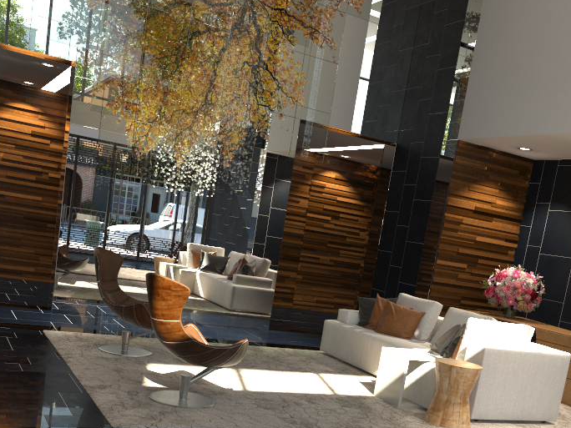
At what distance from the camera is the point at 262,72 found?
8.57m

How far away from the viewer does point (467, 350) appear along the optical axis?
6.02 metres

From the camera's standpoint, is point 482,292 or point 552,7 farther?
point 482,292

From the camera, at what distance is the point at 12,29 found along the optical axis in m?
8.34

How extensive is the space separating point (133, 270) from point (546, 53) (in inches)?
209

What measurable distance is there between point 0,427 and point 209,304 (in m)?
5.39

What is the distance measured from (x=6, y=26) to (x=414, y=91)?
509cm

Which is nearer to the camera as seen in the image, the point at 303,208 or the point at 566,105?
the point at 566,105

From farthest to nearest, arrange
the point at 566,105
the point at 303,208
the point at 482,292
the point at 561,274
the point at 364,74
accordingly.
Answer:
the point at 303,208 > the point at 364,74 > the point at 482,292 > the point at 561,274 > the point at 566,105

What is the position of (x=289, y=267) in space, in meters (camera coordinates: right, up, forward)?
(0.07, -0.96, 13.09)

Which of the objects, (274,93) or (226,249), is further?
(226,249)

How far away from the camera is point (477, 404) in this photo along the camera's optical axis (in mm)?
5831

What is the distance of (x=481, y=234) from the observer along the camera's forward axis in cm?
946

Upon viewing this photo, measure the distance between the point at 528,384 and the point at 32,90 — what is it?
8.35 meters

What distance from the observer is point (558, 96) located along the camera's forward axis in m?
7.82

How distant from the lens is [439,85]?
9774 mm

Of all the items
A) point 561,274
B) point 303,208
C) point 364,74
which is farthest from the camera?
point 303,208

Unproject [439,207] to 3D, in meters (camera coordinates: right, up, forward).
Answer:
(1.97, 0.08, 9.30)

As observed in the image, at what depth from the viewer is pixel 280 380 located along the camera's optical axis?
6416mm

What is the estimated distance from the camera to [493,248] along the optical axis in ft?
31.4

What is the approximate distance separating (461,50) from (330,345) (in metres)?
4.11

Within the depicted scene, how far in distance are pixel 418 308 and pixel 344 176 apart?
5.94 meters

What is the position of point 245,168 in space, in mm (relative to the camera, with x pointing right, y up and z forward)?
(-454, 497, 8520)
